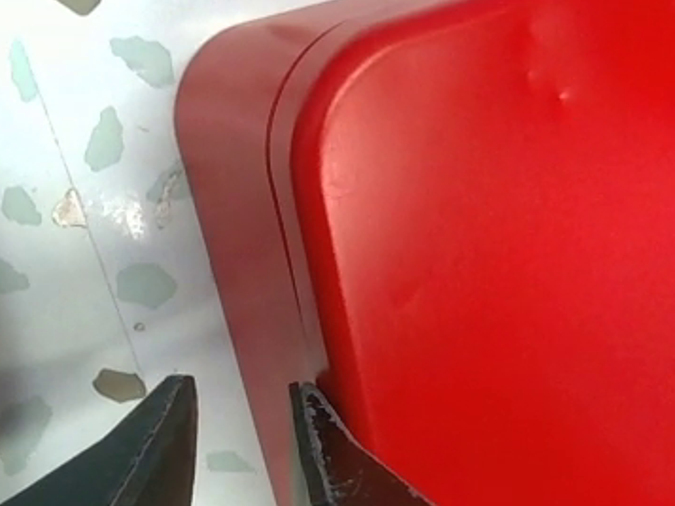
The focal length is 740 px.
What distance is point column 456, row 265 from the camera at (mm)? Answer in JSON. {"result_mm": 135}
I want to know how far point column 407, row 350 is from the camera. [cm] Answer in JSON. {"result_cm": 13.5}
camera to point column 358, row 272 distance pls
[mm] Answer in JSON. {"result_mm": 125}
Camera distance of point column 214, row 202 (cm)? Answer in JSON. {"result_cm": 16.3}
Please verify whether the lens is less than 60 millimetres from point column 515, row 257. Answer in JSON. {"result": false}
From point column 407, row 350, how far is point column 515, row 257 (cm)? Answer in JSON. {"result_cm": 2.7}
